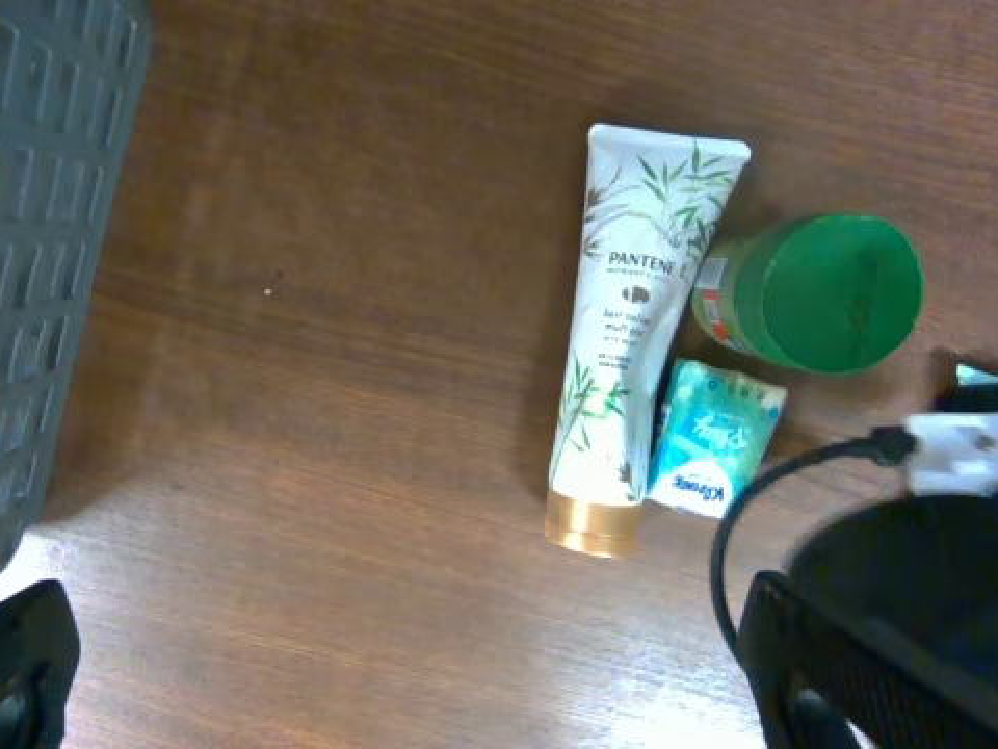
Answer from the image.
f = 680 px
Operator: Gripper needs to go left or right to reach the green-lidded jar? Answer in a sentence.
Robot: Relative to the gripper, the green-lidded jar is on the right.
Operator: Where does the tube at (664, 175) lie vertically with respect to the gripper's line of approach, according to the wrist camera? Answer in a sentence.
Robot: Seen from the wrist camera, the tube sits off the gripper axis vertically, at 1.6 centimetres up.
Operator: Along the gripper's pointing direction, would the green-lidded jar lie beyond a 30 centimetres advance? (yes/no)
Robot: No.
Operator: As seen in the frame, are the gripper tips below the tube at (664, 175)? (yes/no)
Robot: Yes.
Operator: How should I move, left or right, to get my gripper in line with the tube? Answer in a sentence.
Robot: Aligning the TCP with the tube requires a shift to the right.
